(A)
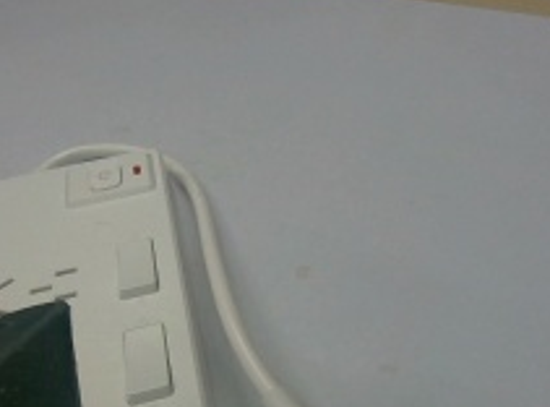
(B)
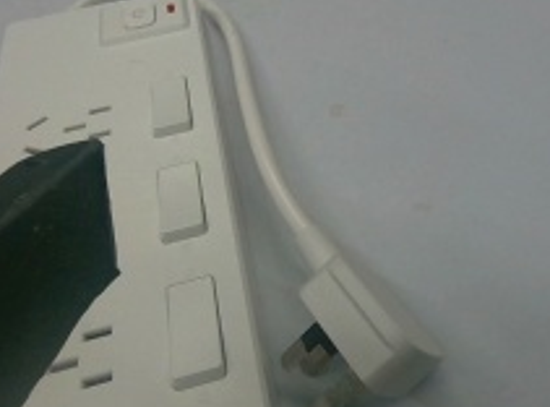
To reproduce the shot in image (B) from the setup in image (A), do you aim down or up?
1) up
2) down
2
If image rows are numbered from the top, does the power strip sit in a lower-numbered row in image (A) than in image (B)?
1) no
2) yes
1
